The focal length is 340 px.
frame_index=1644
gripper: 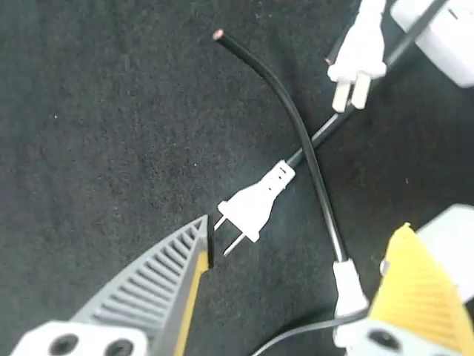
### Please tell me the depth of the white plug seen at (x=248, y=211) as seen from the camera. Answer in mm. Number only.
156

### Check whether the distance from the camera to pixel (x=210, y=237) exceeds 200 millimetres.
Nope.

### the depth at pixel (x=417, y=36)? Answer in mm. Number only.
139

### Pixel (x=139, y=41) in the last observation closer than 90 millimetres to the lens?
Nope.

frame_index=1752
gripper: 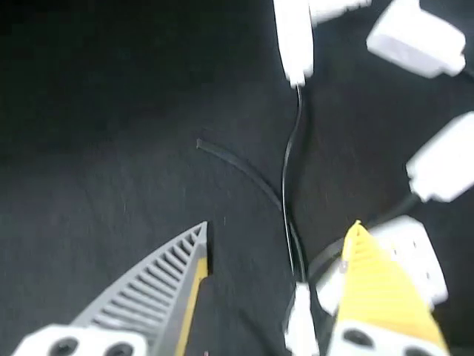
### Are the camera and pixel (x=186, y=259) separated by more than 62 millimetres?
Yep.

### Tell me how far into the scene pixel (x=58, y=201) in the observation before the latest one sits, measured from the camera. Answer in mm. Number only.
175

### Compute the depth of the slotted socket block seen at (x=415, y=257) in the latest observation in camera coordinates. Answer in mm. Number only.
201

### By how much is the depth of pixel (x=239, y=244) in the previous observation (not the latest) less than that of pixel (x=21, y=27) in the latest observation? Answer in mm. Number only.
72

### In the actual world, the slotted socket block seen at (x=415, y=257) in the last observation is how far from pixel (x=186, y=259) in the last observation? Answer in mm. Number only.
159

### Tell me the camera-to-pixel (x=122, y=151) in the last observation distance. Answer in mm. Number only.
237

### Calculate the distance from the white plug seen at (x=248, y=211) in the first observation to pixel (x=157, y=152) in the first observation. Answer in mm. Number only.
54

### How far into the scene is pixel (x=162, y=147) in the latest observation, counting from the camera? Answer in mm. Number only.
234

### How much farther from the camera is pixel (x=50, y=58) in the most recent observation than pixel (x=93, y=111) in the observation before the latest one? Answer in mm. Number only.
72

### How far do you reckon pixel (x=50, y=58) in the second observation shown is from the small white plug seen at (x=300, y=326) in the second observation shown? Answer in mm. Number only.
249

